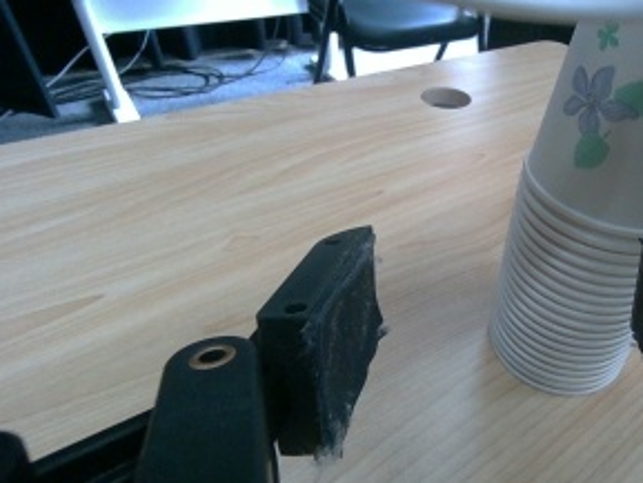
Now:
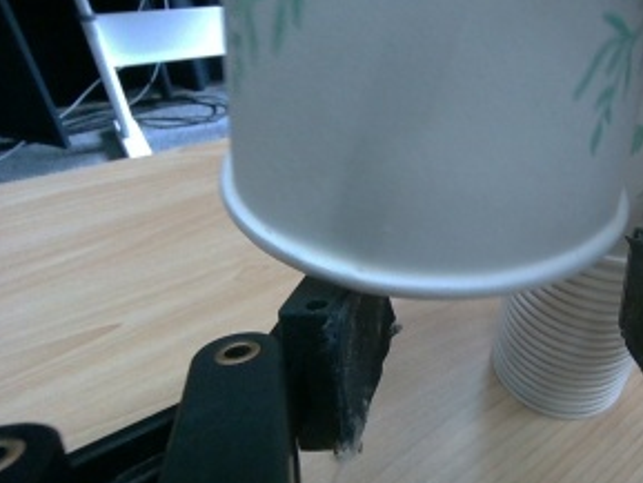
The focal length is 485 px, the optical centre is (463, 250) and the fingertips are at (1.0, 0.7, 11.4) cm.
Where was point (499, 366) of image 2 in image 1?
[497, 341]
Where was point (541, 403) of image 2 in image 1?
[540, 380]
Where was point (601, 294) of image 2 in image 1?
[604, 266]
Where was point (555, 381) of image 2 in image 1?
[555, 357]
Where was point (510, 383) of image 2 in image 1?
[508, 359]
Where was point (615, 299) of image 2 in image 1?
[620, 271]
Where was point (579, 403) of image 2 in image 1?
[579, 379]
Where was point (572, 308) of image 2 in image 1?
[576, 281]
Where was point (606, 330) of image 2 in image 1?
[609, 304]
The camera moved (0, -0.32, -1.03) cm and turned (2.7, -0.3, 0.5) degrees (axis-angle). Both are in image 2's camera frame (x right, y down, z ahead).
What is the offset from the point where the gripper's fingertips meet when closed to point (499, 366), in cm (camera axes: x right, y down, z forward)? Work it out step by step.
Same point in image 1: (497, 341)
Lens distortion: small
Corrected for the turn = (497, 341) rotated by (-2.7, 0.3, -0.5) degrees = (501, 365)
Parallax in x = 501 − 499 = 2 px, too small to triangulate
Estimated depth ≈ 25.0 cm
Right of the camera = (x − centre x) × depth ÷ focal length = (499 − 463) × 25.0 ÷ 485 = 1.9 cm
Down from the camera = (y − centre y) × depth ÷ focal length = (366 − 250) × 25.0 ÷ 485 = 6.0 cm
Offset = (right, down, depth) − fingertips = (1.9, 6.0, 25.0) − (1.0, 0.7, 11.4) = (0.9, 5.3, 13.6) cm
Is that point where the fingertips would close? no
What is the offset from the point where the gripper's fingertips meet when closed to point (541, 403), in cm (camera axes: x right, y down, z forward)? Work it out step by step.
Same point in image 1: (540, 380)
Lens distortion: small
Corrected for the turn = (540, 380) rotated by (-2.7, 0.3, -0.5) degrees = (545, 404)
Parallax in x = 545 − 541 = 4 px, too small to triangulate
Estimated depth ≈ 23.6 cm
Right of the camera = (x − centre x) × depth ÷ focal length = (541 − 463) × 23.6 ÷ 485 = 3.8 cm
Down from the camera = (y − centre y) × depth ÷ focal length = (403 − 250) × 23.6 ÷ 485 = 7.4 cm
Offset = (right, down, depth) − fingertips = (3.8, 7.4, 23.6) − (1.0, 0.7, 11.4) = (2.8, 6.7, 12.2) cm
Is that point where the fingertips would close? no
